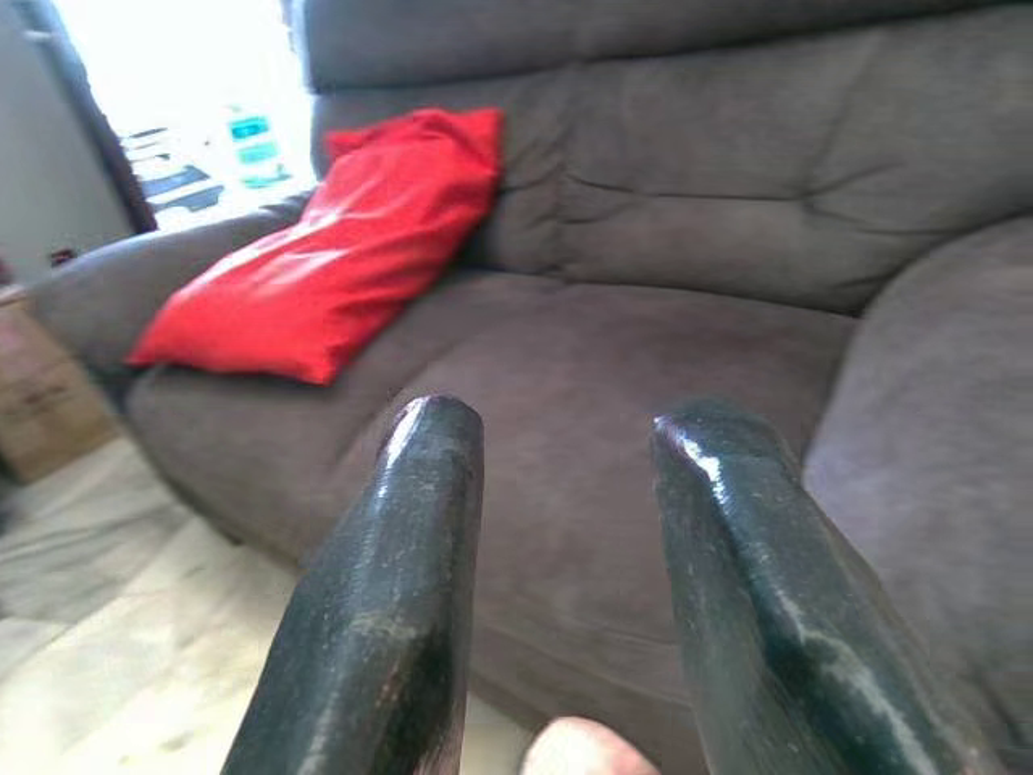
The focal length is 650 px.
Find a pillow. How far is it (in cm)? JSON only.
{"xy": [292, 305], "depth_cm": 81.9}
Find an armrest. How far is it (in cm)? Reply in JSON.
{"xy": [99, 302], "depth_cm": 96.8}
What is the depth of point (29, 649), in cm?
109.2
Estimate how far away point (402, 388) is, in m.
0.796
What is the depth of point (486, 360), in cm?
77.8
